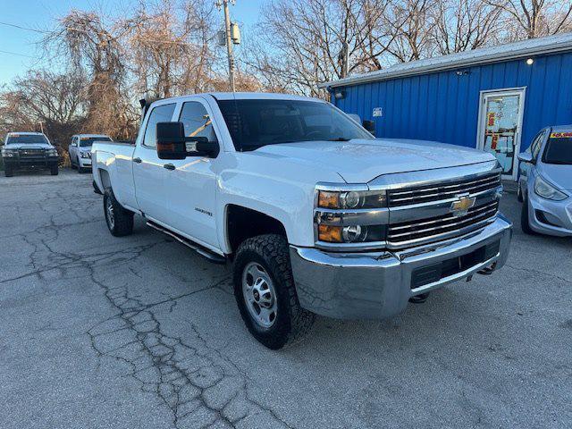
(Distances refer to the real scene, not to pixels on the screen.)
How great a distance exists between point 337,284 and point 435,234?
0.81 meters

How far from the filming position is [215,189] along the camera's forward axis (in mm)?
3494

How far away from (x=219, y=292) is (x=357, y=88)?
10944mm

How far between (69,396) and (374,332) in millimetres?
2240

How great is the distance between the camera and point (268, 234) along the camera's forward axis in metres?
3.07

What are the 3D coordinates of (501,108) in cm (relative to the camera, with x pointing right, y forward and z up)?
(534, 1016, 262)

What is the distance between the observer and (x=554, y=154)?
625 centimetres

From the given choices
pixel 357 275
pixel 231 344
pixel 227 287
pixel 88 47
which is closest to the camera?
pixel 357 275

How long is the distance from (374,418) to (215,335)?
4.87 ft

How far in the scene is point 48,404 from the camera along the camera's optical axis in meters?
2.54

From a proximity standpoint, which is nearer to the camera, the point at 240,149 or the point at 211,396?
the point at 211,396

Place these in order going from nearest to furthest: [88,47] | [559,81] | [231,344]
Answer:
[231,344], [559,81], [88,47]

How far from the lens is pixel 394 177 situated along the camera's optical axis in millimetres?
2537

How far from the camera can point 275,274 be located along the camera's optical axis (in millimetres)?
2824

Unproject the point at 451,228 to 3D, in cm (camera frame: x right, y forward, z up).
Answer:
(115, 286, -10)

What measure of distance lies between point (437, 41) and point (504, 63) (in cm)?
1839

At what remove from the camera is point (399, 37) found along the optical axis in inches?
1030

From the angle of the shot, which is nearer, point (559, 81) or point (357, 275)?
point (357, 275)

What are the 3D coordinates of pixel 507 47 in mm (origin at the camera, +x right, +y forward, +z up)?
(5747, 10672, 4331)

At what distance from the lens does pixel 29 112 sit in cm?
2800

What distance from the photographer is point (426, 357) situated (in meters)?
3.00

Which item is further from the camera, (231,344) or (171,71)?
(171,71)

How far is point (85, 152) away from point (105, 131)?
507 centimetres
